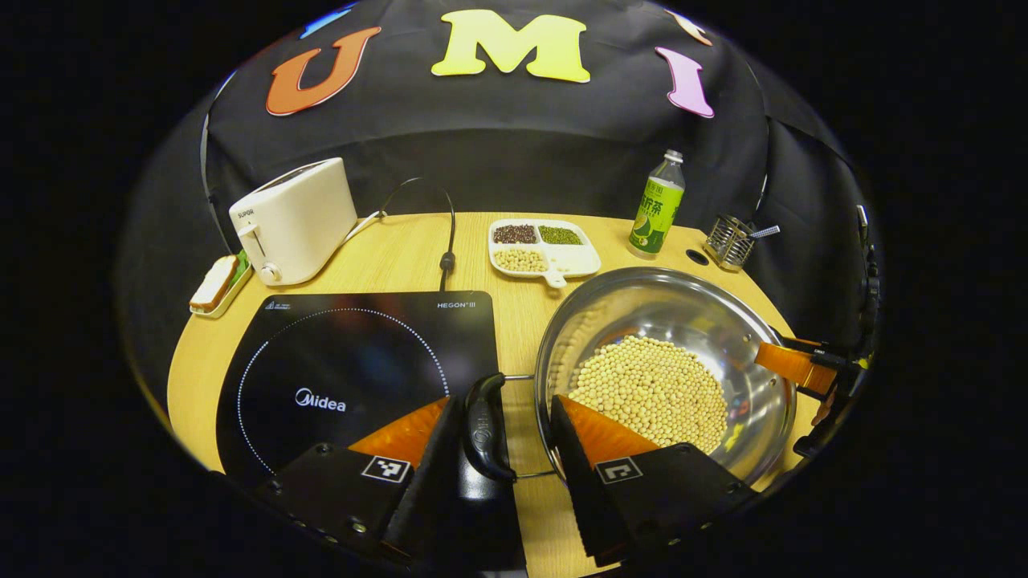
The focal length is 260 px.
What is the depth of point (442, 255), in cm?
35.5
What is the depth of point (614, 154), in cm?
48.6
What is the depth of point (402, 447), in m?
0.084
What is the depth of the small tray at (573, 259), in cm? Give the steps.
Real size: about 15.2 cm
Edges: (489, 251), (598, 254)
Size in the image = sqrt((598 - 489)^2 + (254 - 251)^2) = 109 px
Depth = focal length * real size / size in the image = 260 * 15.2 / 109 = 36.3 cm
